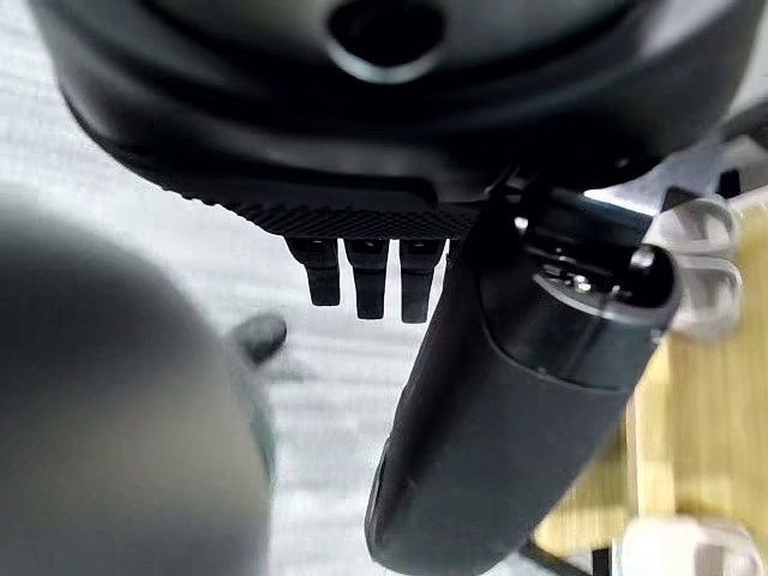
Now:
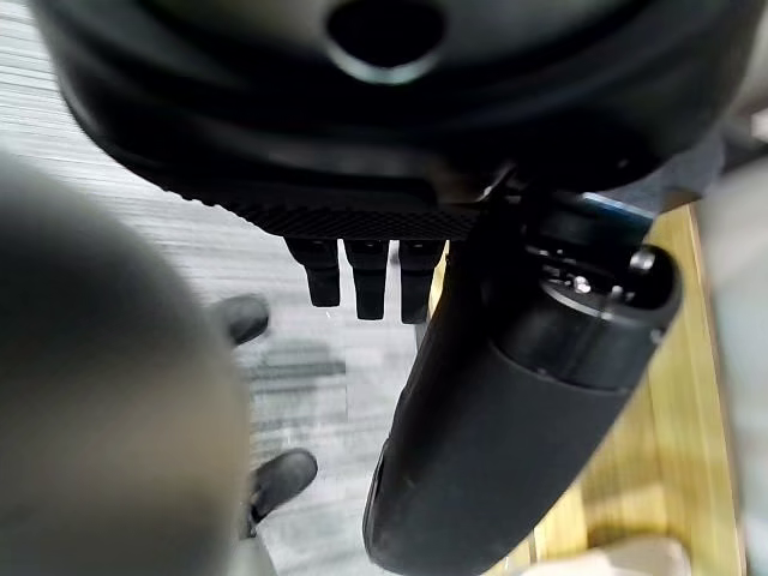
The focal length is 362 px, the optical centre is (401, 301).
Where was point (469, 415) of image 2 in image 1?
on the gripper
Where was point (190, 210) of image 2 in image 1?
hidden
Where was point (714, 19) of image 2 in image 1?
on the gripper
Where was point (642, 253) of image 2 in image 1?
on the gripper
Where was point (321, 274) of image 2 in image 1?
on the gripper
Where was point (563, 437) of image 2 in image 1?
on the gripper
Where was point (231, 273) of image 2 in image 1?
hidden
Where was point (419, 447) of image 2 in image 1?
on the gripper
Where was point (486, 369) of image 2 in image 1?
on the gripper
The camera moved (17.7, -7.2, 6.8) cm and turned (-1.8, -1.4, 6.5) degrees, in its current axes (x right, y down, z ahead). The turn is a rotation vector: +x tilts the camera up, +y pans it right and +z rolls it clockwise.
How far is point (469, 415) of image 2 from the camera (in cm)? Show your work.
Match in image 1: it moves with the camera, so can't triangulate
Estimated depth ≈ 6.2 cm
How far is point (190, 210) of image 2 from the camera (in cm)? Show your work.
Match in image 1: hidden, so can't triangulate
Estimated depth ≈ 53.0 cm
